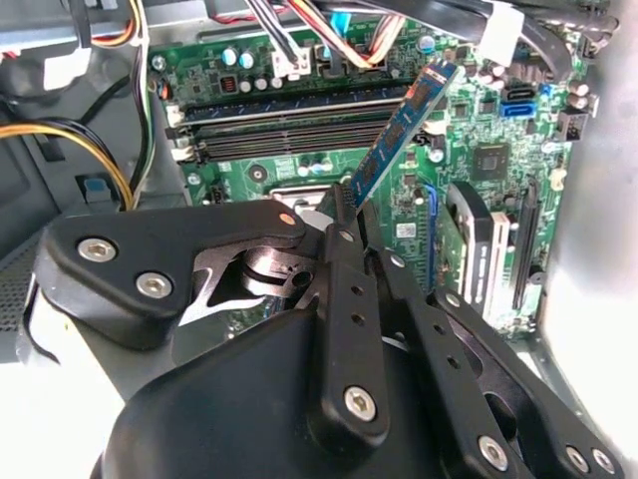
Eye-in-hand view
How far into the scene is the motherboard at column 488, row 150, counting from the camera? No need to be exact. about 24 cm
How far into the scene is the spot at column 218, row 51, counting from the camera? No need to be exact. about 22 cm
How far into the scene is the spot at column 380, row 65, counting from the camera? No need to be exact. about 22 cm
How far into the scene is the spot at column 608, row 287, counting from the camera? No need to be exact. about 22 cm
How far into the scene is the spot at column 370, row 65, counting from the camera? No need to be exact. about 19 cm
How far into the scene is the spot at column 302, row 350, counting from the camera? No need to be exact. about 8 cm
